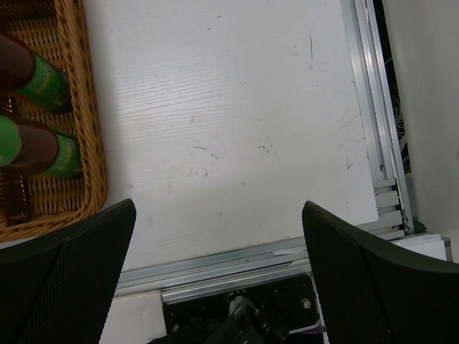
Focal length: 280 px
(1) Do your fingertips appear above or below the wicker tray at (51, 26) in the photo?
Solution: Below.
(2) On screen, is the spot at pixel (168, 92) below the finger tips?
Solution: No.
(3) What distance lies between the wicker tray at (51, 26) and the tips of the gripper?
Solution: About 36.3 cm.
